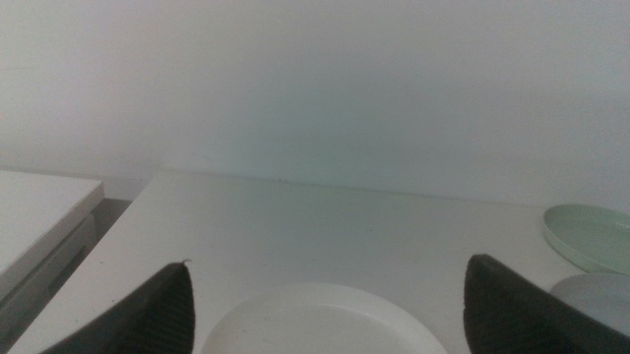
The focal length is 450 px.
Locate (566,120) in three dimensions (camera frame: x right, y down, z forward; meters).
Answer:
(0.346, -0.078, 0.616)

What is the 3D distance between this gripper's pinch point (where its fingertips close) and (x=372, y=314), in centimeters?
30.4

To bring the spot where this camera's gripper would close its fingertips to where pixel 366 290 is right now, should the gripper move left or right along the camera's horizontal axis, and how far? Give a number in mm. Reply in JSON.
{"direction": "right", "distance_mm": 48}

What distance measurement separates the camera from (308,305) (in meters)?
0.411

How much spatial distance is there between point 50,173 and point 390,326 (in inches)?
21.73

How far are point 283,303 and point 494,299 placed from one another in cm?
32.3

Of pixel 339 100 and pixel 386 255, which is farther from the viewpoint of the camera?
pixel 339 100

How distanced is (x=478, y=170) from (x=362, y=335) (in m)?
0.362

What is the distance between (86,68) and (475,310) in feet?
2.047

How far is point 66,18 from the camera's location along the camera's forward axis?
0.571 m

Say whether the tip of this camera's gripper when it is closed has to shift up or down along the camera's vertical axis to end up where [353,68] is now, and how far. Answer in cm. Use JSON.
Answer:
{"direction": "up", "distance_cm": 17.5}

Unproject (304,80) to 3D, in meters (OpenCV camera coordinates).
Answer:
(-0.013, -0.130, 0.597)

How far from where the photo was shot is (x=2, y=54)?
593 millimetres

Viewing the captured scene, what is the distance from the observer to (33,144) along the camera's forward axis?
649mm

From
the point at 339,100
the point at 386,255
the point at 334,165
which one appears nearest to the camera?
the point at 386,255

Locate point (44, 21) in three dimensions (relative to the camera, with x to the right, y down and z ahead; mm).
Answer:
(-345, -200, 573)

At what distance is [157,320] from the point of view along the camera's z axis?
0.095 metres

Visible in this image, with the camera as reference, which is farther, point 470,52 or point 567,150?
point 567,150

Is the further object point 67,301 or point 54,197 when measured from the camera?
point 54,197

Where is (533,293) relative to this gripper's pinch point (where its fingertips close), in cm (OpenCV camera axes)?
(4.2, -0.7, -2.6)

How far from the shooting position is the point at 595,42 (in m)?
0.570

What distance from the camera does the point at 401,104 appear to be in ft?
1.995

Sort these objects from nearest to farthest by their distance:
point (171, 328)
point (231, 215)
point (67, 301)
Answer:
point (171, 328) < point (67, 301) < point (231, 215)

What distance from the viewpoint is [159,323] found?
0.097 metres

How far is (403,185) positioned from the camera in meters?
0.660

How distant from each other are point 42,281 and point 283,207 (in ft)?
0.924

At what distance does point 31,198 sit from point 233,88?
0.938ft
